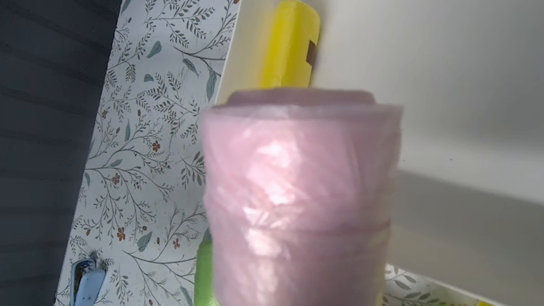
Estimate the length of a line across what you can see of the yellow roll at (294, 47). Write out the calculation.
True size ≈ 4.3 cm
Edge pixels: (269, 42), (315, 52)
Size in pixels = √((315 - 269)² + (52 - 42)²) = 47 px
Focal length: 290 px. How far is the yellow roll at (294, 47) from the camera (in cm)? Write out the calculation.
Distance from the camera = focal length · true size / size in pixels = 290 · 4.3 / 47 = 26.5 cm
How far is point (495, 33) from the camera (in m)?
0.221
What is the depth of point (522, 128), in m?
0.208
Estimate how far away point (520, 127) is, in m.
0.208
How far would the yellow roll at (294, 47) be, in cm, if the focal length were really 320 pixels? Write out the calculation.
Distance from the camera = focal length · true size / size in pixels = 320 · 4.3 / 47 = 29.3 cm
